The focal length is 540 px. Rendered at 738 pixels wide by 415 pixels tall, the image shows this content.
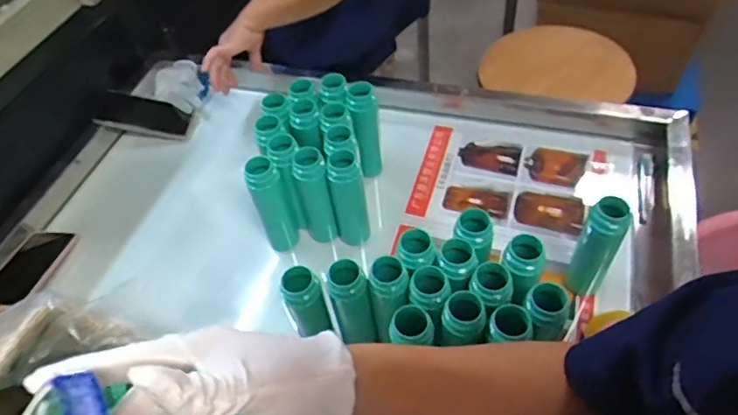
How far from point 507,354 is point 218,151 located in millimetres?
916

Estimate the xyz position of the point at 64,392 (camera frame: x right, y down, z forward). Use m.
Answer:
(-0.120, 0.073, 0.213)

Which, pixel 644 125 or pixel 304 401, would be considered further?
pixel 644 125

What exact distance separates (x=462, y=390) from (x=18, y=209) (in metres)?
0.848

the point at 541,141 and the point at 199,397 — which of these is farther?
the point at 541,141

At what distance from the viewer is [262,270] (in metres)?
1.263

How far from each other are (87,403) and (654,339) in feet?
0.935

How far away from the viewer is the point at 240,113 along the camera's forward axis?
3.646 ft

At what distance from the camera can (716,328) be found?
272mm

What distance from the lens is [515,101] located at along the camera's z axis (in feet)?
3.203

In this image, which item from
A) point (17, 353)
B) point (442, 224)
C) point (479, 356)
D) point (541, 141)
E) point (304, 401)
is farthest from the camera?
point (541, 141)

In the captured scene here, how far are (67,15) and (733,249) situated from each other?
3.626ft

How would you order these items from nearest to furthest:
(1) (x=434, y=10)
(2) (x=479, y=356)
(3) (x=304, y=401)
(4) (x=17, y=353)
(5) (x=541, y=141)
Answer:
(3) (x=304, y=401), (2) (x=479, y=356), (4) (x=17, y=353), (5) (x=541, y=141), (1) (x=434, y=10)

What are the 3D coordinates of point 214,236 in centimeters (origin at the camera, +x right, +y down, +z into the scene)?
(-34.2, 6.5, 120.1)

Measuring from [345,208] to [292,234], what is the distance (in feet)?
0.344

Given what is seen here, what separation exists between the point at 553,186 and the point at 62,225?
849mm

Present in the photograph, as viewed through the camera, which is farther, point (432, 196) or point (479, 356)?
point (432, 196)

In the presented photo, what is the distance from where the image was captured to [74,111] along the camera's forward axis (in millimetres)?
947

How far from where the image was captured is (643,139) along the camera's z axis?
3.066ft

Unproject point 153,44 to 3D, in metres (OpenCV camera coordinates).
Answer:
(-0.475, -0.359, 1.194)

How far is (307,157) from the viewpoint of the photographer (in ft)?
2.394

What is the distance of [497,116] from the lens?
998mm

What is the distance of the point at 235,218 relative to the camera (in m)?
1.203
